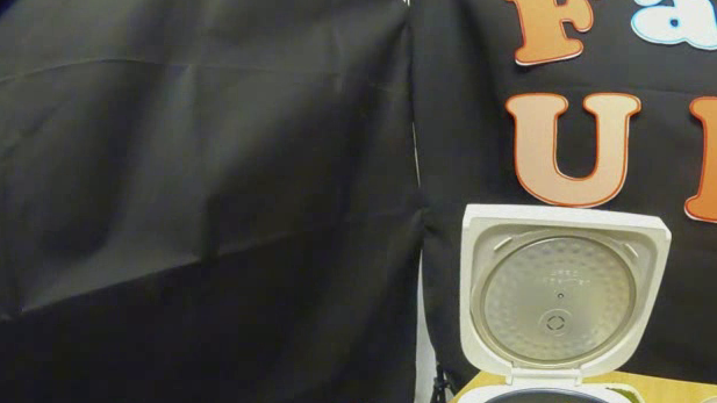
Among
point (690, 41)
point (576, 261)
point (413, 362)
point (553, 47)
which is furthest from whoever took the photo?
point (413, 362)

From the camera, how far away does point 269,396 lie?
657 mm

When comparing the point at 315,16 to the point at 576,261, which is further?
the point at 315,16

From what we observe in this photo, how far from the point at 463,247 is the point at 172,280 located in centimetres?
44.9

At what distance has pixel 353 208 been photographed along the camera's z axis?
891 mm

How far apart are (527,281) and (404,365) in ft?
2.835

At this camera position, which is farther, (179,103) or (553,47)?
(553,47)

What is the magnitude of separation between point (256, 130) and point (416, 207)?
0.582 metres

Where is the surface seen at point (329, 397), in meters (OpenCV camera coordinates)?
(-0.099, 0.527, 0.790)

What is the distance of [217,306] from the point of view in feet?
1.958

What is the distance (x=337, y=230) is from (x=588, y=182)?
1.930ft

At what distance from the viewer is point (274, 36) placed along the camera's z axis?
71.4 centimetres

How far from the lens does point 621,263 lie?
1.037ft

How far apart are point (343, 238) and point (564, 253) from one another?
57.5cm

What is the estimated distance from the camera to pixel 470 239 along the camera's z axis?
37.4 centimetres

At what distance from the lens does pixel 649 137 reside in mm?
605

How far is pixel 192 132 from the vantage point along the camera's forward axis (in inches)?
22.69

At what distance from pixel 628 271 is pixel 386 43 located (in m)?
0.945

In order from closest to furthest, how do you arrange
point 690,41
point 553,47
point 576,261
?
point 576,261
point 690,41
point 553,47

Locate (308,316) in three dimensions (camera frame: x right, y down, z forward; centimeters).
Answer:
(-11.7, 27.3, 76.4)

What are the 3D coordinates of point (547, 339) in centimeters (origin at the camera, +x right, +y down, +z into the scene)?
(22.3, 18.6, 37.3)

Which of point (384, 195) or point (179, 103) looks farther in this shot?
point (384, 195)

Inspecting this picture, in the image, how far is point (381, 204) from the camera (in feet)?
3.190
